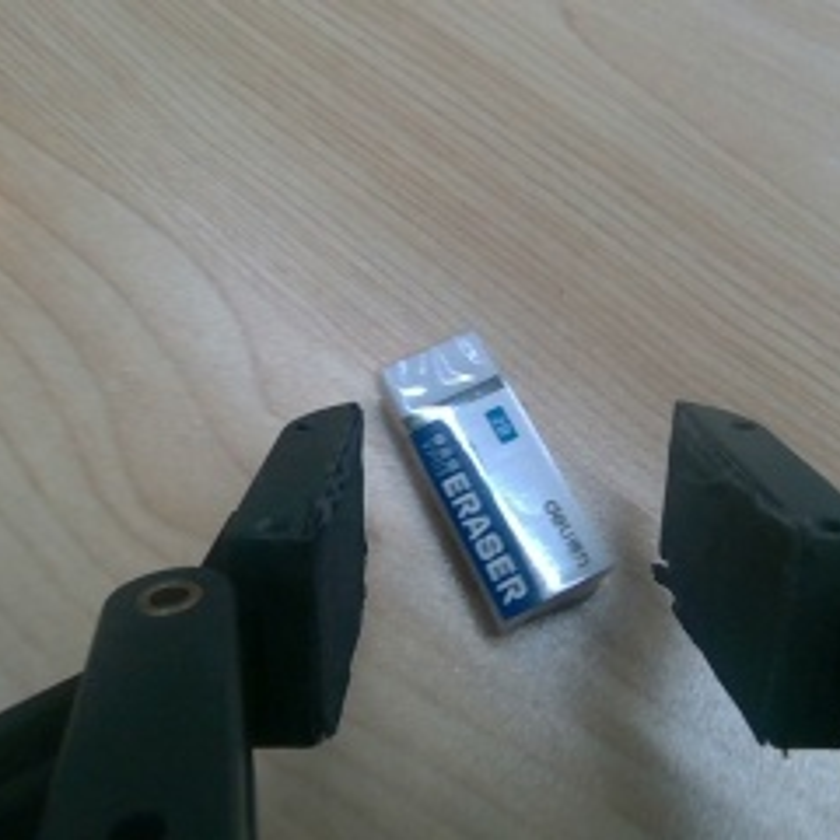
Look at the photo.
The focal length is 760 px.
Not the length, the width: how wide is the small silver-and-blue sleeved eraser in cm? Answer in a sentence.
A gripper closing on the small silver-and-blue sleeved eraser needs an opening of about 1.8 centimetres.
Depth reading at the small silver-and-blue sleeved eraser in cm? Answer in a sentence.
From the lens, the small silver-and-blue sleeved eraser is about 11.1 centimetres away.
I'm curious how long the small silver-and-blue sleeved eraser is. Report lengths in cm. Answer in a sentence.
At full length, the small silver-and-blue sleeved eraser measures close to 4.4 centimetres.
